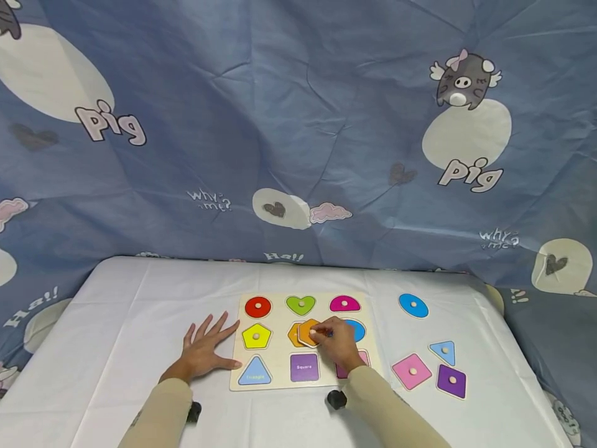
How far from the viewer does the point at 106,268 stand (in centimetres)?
74.4

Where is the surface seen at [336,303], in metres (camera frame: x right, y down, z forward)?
(0.091, 0.210, 0.699)

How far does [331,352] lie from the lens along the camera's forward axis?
1.846 ft

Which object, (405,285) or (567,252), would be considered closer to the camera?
(567,252)

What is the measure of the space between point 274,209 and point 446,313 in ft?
1.65

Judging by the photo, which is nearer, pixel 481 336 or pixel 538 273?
pixel 538 273

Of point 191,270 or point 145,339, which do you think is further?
point 191,270

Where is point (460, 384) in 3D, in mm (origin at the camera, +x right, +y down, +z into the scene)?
(326, 358, 578)

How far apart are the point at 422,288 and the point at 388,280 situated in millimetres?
90

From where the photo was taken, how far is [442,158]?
19.59 inches

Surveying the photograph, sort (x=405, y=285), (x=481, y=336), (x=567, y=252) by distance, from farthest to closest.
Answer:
(x=405, y=285) > (x=481, y=336) > (x=567, y=252)

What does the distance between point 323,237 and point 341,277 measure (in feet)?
0.59

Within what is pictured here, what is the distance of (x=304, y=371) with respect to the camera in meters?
0.59

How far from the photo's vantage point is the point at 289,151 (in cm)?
46.6

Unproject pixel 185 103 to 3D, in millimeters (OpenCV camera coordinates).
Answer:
(-152, -181, 415)

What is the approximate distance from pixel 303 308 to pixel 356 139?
16.84 inches

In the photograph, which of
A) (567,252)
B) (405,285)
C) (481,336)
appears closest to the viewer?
(567,252)

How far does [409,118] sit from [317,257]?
42.1cm

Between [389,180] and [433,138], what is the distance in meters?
0.11

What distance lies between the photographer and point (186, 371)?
50.8 centimetres

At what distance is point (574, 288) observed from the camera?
1.668 ft

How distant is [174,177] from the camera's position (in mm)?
562

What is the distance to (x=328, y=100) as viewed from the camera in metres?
0.43
